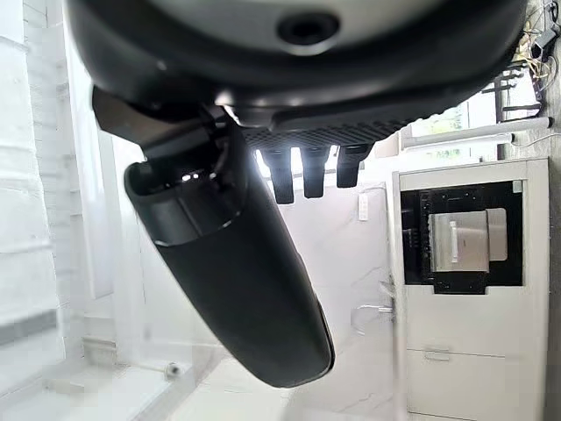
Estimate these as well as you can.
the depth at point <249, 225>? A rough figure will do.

About 7 centimeters.

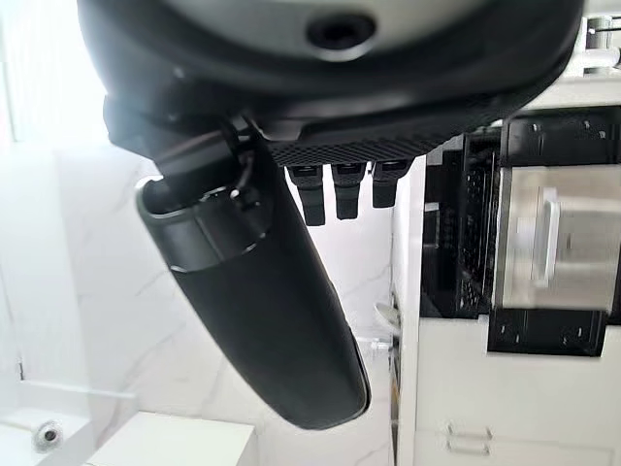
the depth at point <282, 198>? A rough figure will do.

About 7 centimeters.

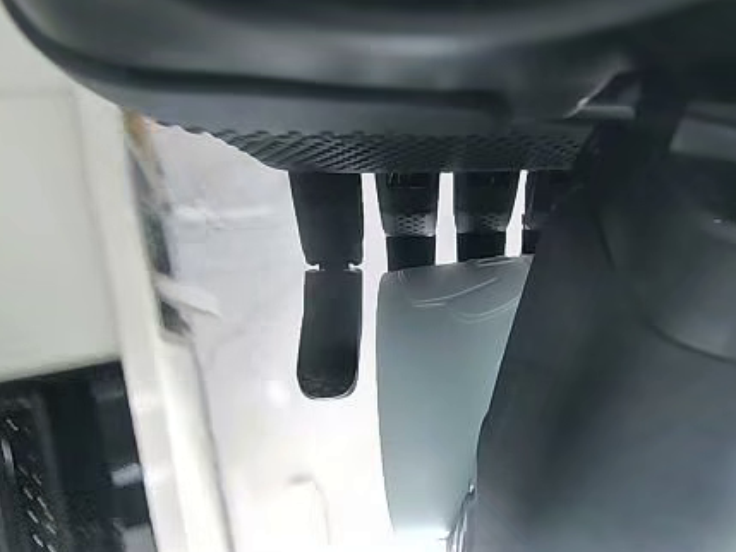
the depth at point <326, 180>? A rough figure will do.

About 15 centimeters.

